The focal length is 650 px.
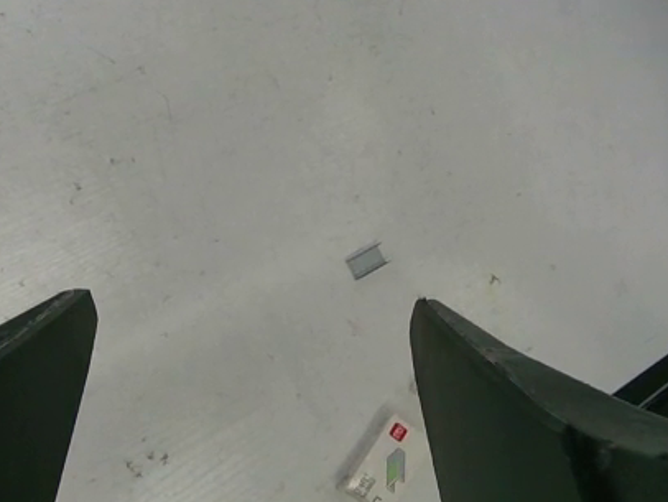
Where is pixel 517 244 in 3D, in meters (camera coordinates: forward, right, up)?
(0.436, 0.119, 0.005)

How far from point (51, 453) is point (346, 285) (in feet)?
0.911

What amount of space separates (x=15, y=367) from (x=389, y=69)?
0.354 meters

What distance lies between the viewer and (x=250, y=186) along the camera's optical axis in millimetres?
376

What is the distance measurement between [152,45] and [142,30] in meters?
0.010

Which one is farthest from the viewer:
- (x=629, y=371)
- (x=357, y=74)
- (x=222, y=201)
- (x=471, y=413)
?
(x=629, y=371)

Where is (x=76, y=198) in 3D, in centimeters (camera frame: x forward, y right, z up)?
(34.0, -14.0, 2.9)

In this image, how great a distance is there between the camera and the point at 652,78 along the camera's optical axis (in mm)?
494

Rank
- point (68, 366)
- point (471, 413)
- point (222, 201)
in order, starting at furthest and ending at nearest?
point (222, 201)
point (68, 366)
point (471, 413)

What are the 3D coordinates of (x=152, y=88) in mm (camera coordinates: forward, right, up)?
(361, -104, 94)

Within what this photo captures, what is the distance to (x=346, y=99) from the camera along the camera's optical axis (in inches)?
15.91

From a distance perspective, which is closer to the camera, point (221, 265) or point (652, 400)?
point (221, 265)

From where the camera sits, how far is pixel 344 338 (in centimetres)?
38.6

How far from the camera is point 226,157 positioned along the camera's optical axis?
0.373m

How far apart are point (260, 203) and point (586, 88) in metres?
0.255

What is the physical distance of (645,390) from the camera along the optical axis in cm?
45.9

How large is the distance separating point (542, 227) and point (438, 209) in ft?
0.253

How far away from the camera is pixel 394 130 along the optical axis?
413 mm

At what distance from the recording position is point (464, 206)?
0.425 metres

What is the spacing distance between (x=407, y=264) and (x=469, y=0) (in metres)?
0.189

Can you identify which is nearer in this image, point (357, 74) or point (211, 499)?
point (211, 499)

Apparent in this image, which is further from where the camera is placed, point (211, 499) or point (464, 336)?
point (211, 499)

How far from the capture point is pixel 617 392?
1.479 feet
